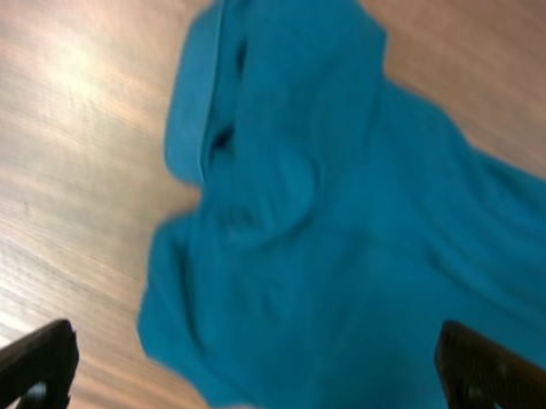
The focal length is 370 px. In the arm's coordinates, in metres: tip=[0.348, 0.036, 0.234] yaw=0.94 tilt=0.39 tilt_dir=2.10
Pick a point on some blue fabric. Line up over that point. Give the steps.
Blue fabric: at (366, 233)
Spot straight below the gripper: (213, 219)
Error right in the picture ≈ 0.149 m
Error up in the picture ≈ -0.017 m
Picture right, in the arm's axes = (cos(yaw), sin(yaw)) = (cos(0.94), sin(0.94)) = (0.590, 0.808)
Picture up, in the arm's axes = (-sin(yaw), cos(yaw)) = (-0.808, 0.590)
Move = error right × picture right + error up × picture up = 0.149 × (0.590, 0.808) + (-0.017) × (-0.808, 0.590) = (0.102, 0.110) m
Goal = tip + move = (0.348, 0.036) + (0.102, 0.110) = (0.450, 0.146) m
Length of the move = √(0.102² + 0.110²) = 0.150 m
Lined up before moving (within 0.02 m)? 0.150 ≥ 0.02, so no
